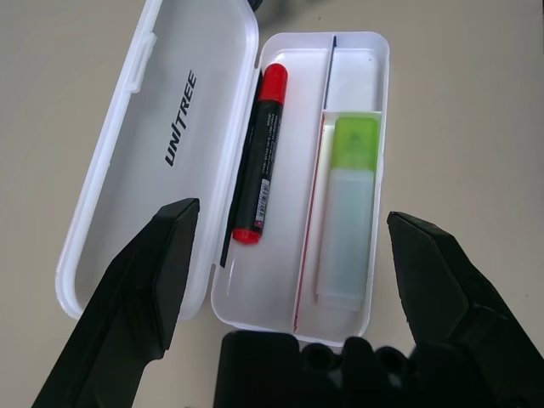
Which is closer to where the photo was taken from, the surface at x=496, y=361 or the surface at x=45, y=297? The surface at x=496, y=361
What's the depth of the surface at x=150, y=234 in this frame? 9.4 centimetres
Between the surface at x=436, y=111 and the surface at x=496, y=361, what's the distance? 17.8 centimetres
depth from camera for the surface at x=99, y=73 28.8 centimetres
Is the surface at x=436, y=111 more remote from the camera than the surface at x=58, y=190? No
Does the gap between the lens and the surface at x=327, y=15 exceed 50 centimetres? No
